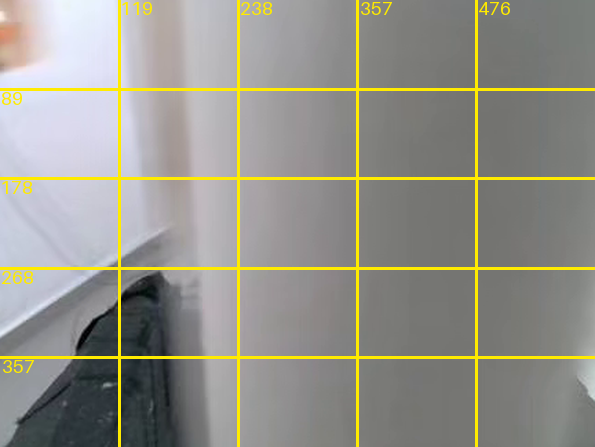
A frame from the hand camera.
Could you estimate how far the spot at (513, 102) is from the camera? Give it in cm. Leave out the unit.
4.7
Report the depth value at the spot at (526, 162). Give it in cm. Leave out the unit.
4.9
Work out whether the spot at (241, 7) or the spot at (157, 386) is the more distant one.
spot at (157, 386)
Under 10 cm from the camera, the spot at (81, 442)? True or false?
True.
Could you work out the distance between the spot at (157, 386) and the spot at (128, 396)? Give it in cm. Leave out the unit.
0.9
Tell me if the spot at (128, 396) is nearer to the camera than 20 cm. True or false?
True.
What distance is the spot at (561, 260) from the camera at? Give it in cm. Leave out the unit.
5.2
